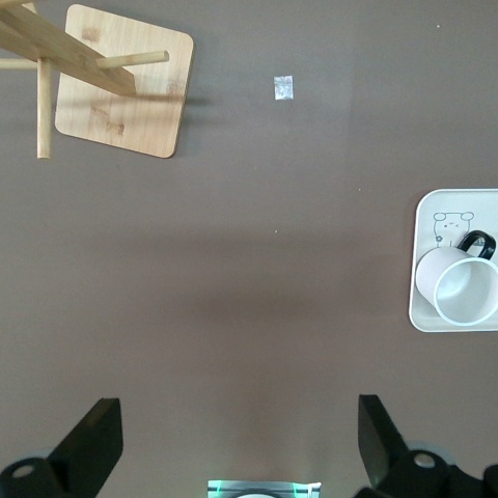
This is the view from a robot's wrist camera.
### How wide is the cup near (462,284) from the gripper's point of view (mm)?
~94 millimetres

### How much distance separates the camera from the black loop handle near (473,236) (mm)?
~564 millimetres

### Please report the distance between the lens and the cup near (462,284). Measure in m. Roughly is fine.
~0.61 metres

